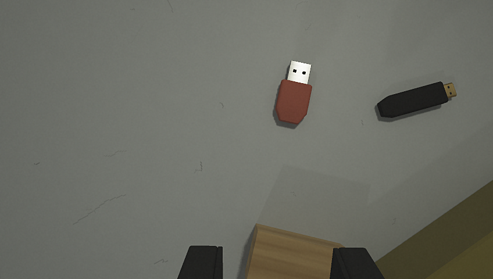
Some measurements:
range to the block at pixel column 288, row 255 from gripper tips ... 0.054 meters.
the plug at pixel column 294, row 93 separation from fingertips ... 0.104 meters.
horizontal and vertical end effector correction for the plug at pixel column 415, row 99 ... Right: 0.084 meters / up: 0.033 meters.
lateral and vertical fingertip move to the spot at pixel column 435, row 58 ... Right: 0.100 meters / up: 0.053 meters.
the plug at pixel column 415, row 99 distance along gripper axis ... 0.097 meters.
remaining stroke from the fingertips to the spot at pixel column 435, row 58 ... 0.114 meters.
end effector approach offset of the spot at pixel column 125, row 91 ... 0.103 meters.
